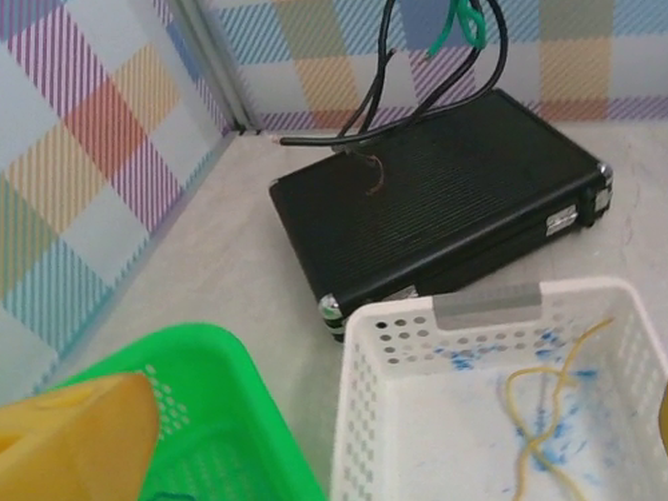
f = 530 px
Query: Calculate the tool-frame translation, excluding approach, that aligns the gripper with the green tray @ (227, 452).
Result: 141 mm to the left / 289 mm down
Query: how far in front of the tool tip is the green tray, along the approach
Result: 222 mm
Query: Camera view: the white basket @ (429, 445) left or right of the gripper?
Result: right
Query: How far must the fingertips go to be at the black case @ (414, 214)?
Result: 399 mm
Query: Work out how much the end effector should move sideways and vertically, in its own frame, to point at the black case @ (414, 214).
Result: 12 mm to the right / 150 mm down
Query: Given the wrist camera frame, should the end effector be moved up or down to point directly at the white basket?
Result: down
